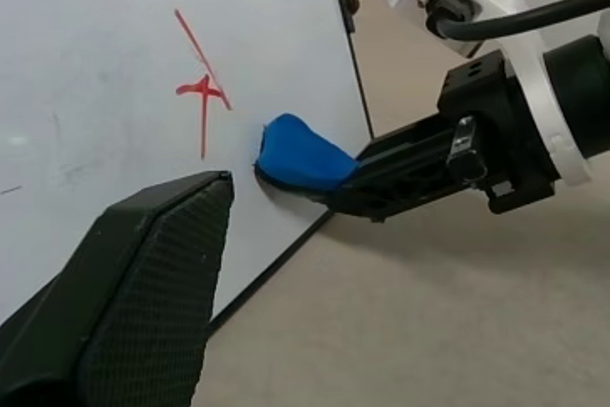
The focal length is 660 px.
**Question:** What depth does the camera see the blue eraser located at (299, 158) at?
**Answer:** 0.290 m

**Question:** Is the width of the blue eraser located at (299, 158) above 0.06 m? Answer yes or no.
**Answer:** no

